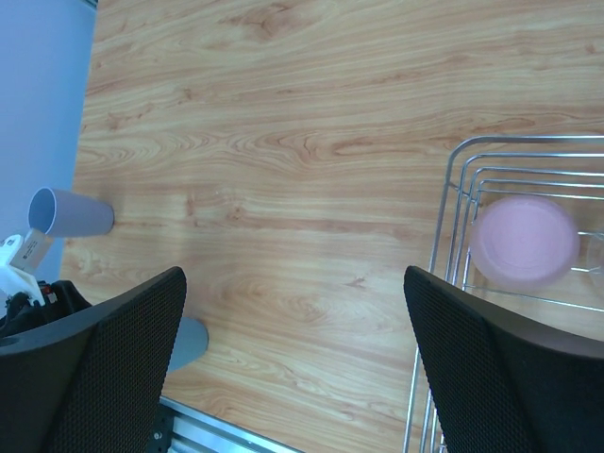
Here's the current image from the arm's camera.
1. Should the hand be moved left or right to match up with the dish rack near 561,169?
right
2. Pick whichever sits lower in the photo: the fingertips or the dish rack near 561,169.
the fingertips
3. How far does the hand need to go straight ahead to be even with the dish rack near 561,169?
~17.4 centimetres
